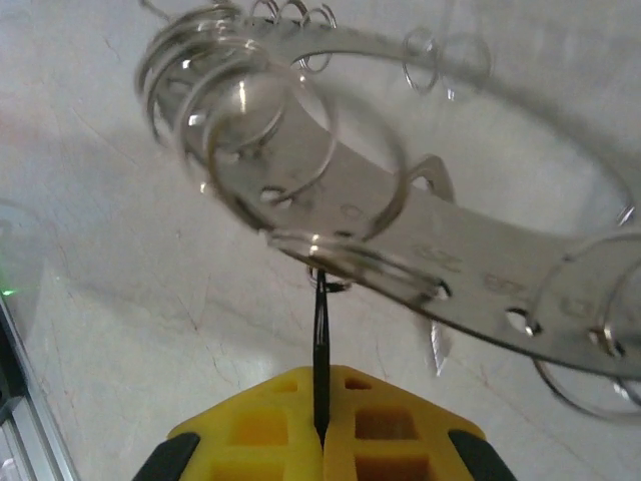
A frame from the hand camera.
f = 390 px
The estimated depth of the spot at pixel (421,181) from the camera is 162mm.
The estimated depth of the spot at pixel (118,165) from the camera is 256mm.
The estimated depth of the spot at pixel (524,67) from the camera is 147mm.
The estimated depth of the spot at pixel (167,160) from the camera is 234mm.
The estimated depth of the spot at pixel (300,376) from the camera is 85mm.
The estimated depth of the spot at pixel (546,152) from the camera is 143mm.
